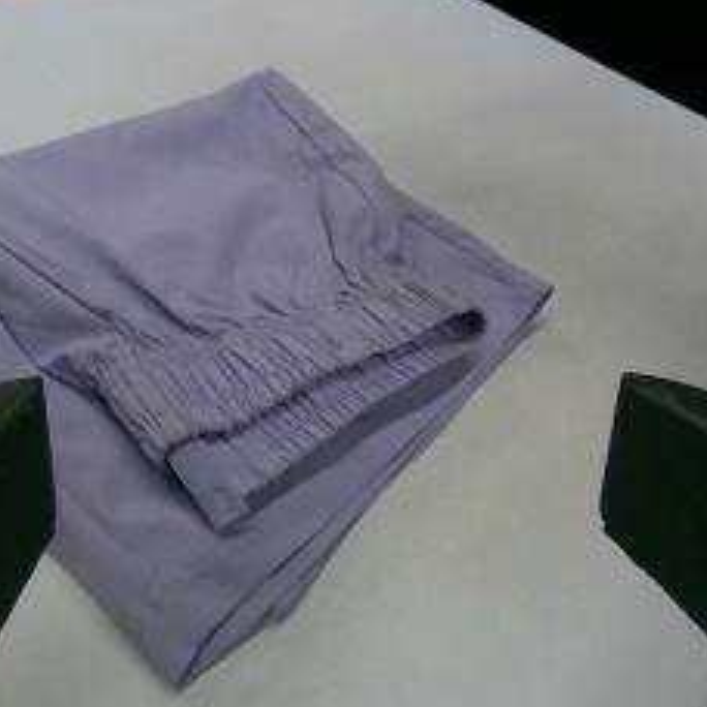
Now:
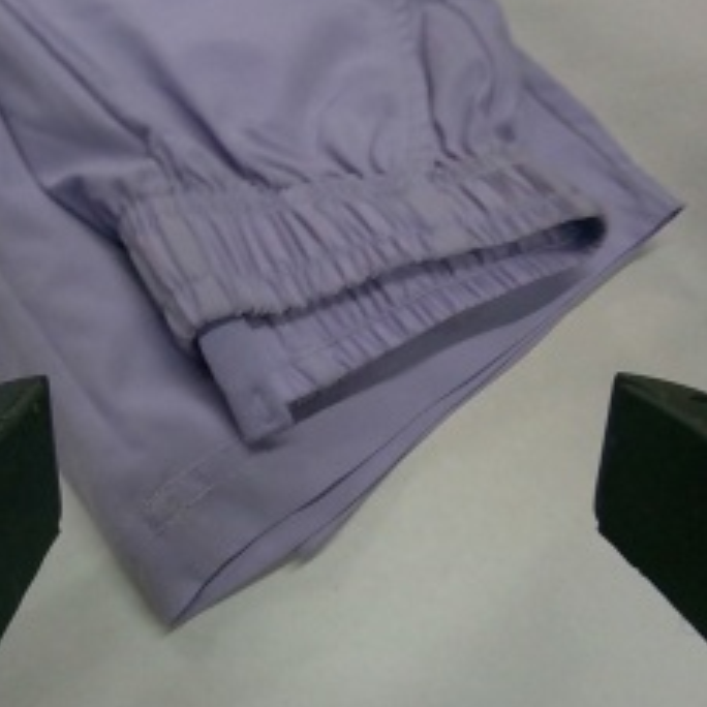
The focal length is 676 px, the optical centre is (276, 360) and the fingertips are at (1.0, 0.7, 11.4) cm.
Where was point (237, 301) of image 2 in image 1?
[193, 425]
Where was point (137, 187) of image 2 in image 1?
[108, 355]
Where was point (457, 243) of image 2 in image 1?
[361, 352]
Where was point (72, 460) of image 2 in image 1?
[83, 566]
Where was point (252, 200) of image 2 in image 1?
[198, 348]
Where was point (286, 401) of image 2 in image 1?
[243, 495]
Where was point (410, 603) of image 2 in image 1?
[375, 643]
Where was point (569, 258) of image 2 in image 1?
[460, 347]
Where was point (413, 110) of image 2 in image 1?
[319, 255]
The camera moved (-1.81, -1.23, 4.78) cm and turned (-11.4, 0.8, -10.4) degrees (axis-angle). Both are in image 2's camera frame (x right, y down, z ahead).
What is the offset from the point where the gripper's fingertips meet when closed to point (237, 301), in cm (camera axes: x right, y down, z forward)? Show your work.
Same point in image 1: (193, 425)
Lens distortion: small
Without the rotation = (193, 425) rotated by (11.4, -0.8, 10.4) degrees = (185, 274)
Disparity in x = 185 - 237 = -52 px
Pixels from centre = 185 - 276 = -91 px
Depth = (focal length * move right - pixels from centre * move ahead) / disparity = (676 * (-1.81) - (-91) * 4.78) / (-52) = (-1223.56 - (-434.98)) / (-52) = -788.58 / (-52) = 15.2 cm
Right of the camera = (x - centre x) * depth / focal length = (237 - 276) * 15.2 / 676 = -0.9 cm
Down from the camera = (y - centre y) * depth / focal length = (301 - 360) * 15.2 / 676 = -1.3 cm
From the fingertips = (right, down, depth) - fingertips = (-0.9, -1.3, 15.2) - (1.0, 0.7, 11.4) = (-1.9, -2.0, 3.8) cm
Between the fingers? no
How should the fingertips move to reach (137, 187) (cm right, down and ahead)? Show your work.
Same point in image 1: (108, 355)
Lens distortion: small
Without the rotation = (108, 355) rotated by (11.4, -0.8, 10.4) degrees = (110, 187)
Disparity in x = 110 - 137 = -27 px
Pixels from centre = 110 - 276 = -166 px
Depth = (focal length * move right - pixels from centre * move ahead) / disparity = (676 * (-1.81) - (-166) * 4.78) / (-27) = (-1223.56 - (-793.48)) / (-27) = -430.08 / (-27) = 15.9 cm
Right of the camera = (x - centre x) * depth / focal length = (137 - 276) * 15.9 / 676 = -3.3 cm
Down from the camera = (y - centre y) * depth / focal length = (187 - 360) * 15.9 / 676 = -4.1 cm
From the fingertips = (right, down, depth) - fingertips = (-3.3, -4.1, 15.9) - (1.0, 0.7, 11.4) = (-4.3, -4.8, 4.5) cm
Between the fingers? no
